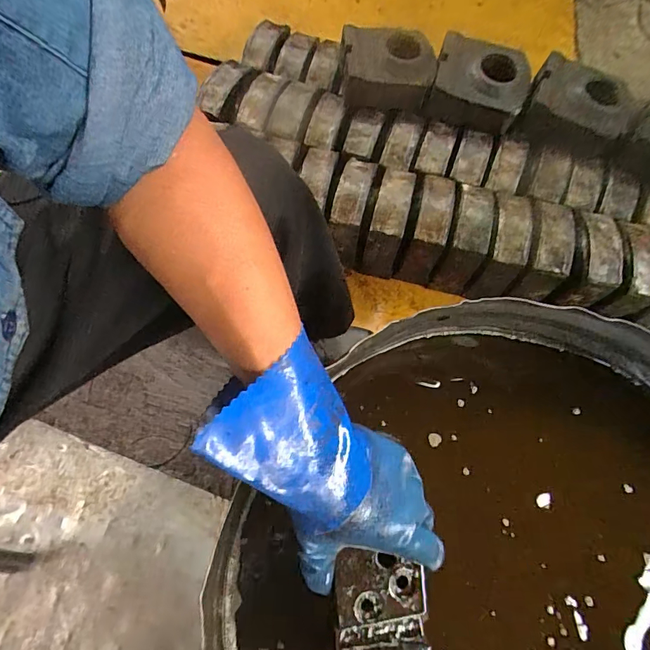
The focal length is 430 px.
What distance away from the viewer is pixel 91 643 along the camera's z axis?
25.61 inches

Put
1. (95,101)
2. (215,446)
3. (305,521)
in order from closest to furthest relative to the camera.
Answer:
(95,101), (215,446), (305,521)

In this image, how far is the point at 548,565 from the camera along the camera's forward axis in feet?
1.456

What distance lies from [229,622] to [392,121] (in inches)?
35.31

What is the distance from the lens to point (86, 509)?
0.717 meters

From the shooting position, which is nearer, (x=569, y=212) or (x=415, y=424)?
(x=415, y=424)

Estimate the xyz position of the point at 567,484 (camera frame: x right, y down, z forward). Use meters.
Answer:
(0.270, 0.178, 0.476)

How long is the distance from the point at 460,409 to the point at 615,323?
0.623ft

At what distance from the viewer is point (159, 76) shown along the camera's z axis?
23.4 cm

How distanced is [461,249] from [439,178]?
0.540 feet

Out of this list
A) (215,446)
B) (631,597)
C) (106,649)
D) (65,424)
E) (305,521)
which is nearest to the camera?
(215,446)

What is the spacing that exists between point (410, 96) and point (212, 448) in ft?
2.891

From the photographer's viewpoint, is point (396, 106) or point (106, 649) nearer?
point (106, 649)

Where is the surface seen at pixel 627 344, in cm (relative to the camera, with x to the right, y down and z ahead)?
(34.1, 2.2, 48.2)

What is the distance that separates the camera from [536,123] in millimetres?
882

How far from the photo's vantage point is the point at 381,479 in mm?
316

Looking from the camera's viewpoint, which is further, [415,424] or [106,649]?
[106,649]

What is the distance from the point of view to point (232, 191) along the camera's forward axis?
28.1 cm

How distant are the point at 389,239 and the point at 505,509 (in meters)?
0.508

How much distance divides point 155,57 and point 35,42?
5.8cm

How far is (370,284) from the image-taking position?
94.0 cm

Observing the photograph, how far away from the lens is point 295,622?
426mm

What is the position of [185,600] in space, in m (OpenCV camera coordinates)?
(-0.223, 0.440, 0.684)
